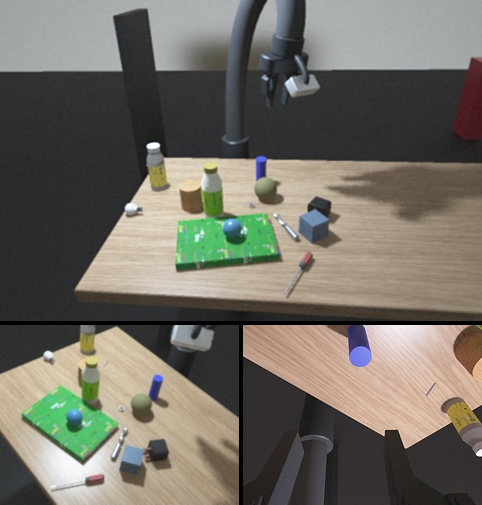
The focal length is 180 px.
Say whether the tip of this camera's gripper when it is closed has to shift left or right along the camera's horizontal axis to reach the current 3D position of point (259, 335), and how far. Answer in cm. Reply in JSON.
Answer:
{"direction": "left", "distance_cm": 14.2}

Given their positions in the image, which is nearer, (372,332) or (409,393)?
(372,332)

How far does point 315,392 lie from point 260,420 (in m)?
1.29

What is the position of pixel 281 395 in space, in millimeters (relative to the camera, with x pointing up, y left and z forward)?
(134, 577, 1270)

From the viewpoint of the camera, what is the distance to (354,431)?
162.0cm

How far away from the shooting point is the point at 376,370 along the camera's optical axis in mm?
322

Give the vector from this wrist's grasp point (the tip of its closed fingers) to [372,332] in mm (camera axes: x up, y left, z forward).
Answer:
(139, -25, 184)

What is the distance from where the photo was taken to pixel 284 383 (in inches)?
47.23

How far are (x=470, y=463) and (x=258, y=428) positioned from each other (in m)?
2.42

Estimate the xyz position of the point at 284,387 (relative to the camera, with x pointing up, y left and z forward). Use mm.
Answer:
(185, 530, 1223)

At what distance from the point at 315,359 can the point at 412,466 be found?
2141 millimetres

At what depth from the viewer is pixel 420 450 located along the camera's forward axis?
1.95 m

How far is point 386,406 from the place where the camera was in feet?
1.28

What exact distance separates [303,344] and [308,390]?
8.7cm

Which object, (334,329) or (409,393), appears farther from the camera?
(409,393)

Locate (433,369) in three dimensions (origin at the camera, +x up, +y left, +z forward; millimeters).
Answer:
(84, -132, 332)

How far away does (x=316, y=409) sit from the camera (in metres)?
0.47

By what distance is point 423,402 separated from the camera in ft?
1.28

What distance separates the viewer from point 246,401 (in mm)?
1279

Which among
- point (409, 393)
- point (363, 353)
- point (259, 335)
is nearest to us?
point (363, 353)

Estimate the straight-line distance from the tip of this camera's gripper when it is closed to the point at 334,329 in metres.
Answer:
0.23

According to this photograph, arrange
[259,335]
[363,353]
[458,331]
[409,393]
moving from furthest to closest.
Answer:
[409,393] → [458,331] → [259,335] → [363,353]

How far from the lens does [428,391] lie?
0.37 m

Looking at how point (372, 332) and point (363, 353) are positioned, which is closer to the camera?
point (363, 353)

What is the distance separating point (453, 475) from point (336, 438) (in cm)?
183.1

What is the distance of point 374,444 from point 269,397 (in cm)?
103.0
